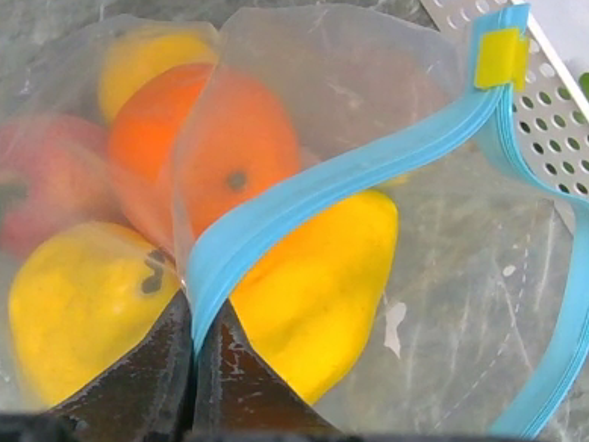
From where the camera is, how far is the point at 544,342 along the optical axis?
16.82 inches

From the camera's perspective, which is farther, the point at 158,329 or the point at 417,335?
the point at 417,335

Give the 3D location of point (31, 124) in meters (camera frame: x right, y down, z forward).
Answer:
(-0.138, -0.050, 0.330)

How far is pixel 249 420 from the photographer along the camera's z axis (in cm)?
7.7

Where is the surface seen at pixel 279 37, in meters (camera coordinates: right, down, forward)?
(-0.009, -0.102, 0.363)

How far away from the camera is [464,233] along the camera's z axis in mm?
410

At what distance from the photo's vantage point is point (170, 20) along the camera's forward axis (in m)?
0.357

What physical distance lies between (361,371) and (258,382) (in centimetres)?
31.0

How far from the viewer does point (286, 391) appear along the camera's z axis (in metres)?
0.090

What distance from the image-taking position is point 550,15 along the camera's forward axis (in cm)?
42.3

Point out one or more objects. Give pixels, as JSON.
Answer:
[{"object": "zipper", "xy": [350, 170]}]

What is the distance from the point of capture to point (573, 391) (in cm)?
43.4

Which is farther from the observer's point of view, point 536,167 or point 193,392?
point 536,167

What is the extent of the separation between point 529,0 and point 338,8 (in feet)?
0.411

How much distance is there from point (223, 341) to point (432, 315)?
1.030 ft

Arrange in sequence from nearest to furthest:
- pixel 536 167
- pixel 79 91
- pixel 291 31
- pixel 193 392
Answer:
pixel 193 392, pixel 79 91, pixel 291 31, pixel 536 167

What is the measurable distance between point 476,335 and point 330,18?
210mm

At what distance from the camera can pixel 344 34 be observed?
0.379 meters
